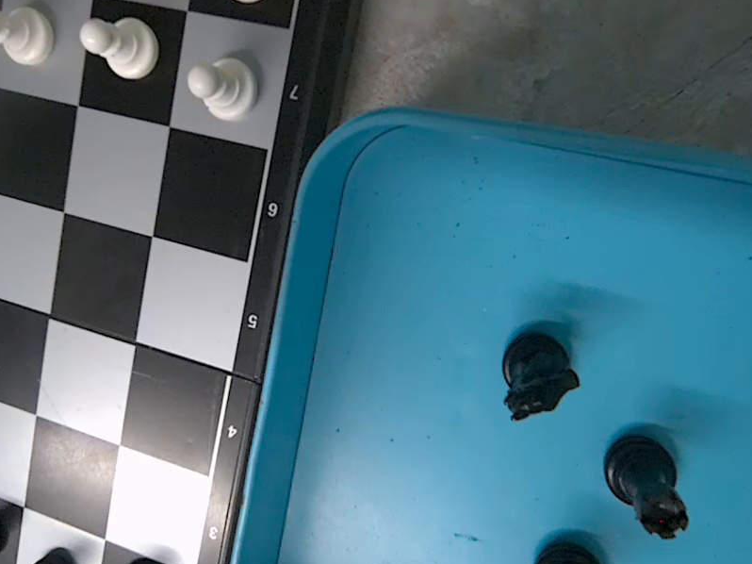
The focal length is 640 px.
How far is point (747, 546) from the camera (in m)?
0.172
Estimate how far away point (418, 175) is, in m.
0.185
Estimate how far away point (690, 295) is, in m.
0.170
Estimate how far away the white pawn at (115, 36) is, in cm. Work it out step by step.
Real size ≈ 2.2 cm
Opposite edges: (94, 19), (153, 67)
Apparent size = √((153 - 94)² + (67 - 19)²) = 76 px
Depth = focal length × real size / apparent size = 640 × 2.2 / 76 = 18.5 cm
